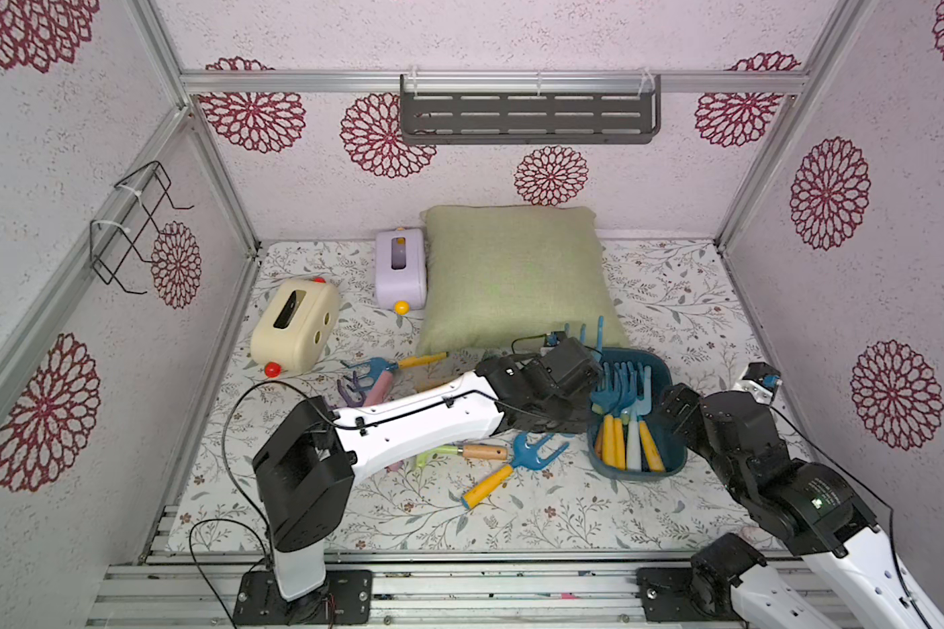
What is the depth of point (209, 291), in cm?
110.2
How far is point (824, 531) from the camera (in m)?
0.47
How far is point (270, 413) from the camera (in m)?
0.95
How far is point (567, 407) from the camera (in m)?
0.71
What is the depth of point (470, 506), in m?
0.83
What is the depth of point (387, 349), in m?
1.05
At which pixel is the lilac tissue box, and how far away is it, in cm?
(401, 251), 108.5 cm
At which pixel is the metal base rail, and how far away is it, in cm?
(564, 600), 76.2 cm
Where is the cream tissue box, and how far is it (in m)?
(296, 327), 0.959 m
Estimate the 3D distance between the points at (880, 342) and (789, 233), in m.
0.29
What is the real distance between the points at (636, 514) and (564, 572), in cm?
15.5
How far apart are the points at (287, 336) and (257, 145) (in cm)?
42.8
